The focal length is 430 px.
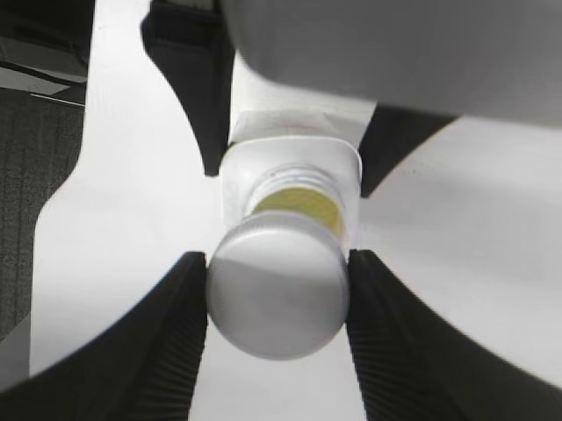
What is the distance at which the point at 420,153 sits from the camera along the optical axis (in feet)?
0.864

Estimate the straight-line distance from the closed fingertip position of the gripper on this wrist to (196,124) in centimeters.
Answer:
6.5

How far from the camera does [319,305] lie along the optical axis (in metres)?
0.115

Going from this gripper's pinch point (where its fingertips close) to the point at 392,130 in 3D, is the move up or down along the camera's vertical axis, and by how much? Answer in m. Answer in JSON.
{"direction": "up", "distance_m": 0.049}

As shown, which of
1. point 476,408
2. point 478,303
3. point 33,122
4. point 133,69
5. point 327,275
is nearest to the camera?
point 476,408

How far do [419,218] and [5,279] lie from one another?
1173 millimetres

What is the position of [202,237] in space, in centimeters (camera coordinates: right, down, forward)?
(-5.2, 2.8, 27.9)

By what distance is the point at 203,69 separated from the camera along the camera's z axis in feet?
0.424

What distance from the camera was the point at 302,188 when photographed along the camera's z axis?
0.459ft

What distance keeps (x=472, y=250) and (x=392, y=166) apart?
150mm

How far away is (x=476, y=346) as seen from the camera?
0.076m

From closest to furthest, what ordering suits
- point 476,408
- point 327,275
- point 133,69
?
point 476,408, point 327,275, point 133,69

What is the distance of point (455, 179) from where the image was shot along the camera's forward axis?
268 mm

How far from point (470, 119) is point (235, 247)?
199 millimetres

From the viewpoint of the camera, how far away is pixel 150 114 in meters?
0.257

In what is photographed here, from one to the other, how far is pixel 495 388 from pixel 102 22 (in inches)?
10.06

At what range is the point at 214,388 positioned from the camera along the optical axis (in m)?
0.312

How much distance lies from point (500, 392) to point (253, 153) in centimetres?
11.0

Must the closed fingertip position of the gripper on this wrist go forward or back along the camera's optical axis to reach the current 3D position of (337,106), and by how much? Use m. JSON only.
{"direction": "forward", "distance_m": 0.135}

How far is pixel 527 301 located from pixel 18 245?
1145 mm

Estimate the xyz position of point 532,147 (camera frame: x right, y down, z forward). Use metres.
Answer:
(0.150, -0.028, 0.261)

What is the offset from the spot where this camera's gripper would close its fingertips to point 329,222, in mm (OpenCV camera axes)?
(15, -17, 9)

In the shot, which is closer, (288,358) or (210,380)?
(288,358)

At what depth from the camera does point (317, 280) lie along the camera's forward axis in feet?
0.372

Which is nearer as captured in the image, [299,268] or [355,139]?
[299,268]

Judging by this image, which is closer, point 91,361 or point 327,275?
point 91,361

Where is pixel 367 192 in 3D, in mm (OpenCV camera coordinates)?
(35, -1, 178)
